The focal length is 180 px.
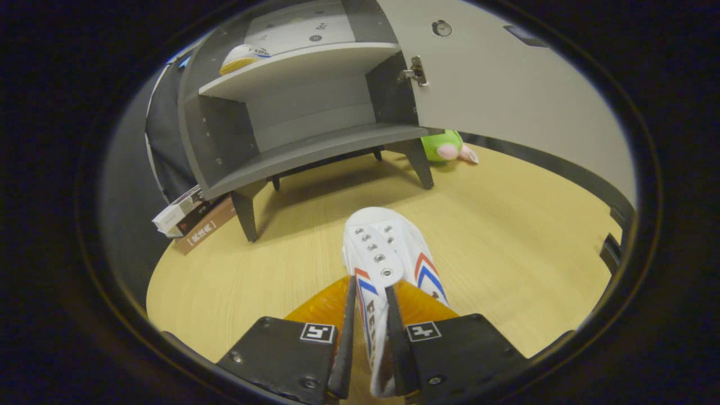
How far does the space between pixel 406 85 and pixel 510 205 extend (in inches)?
11.13

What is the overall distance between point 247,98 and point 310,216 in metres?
0.37

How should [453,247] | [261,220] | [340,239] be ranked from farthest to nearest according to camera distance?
1. [261,220]
2. [340,239]
3. [453,247]

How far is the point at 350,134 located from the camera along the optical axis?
277 millimetres

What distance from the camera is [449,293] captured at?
149 millimetres

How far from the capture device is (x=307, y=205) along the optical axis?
35.4cm

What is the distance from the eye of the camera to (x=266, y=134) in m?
0.39

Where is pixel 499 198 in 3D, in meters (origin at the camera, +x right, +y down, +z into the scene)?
(0.238, -0.024, 0.265)

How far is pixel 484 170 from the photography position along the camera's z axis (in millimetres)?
369

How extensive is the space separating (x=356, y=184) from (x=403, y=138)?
192mm

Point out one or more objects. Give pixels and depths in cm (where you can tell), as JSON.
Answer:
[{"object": "green plush toy", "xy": [447, 146], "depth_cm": 36.9}, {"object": "white shoe", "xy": [388, 247], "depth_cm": 15.5}, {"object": "wooden floor", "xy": [506, 236], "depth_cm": 18.9}, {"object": "metal hinge", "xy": [416, 70]}, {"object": "grey shoe cabinet", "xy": [304, 152], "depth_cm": 21.0}]

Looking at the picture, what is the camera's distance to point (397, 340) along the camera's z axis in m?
0.06

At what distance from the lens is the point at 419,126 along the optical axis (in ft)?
0.79

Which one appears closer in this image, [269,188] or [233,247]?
[233,247]

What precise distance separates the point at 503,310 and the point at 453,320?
0.351 ft

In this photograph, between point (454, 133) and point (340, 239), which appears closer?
point (340, 239)

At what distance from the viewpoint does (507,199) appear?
0.840 ft

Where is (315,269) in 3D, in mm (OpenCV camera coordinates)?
(-60, 82, 207)
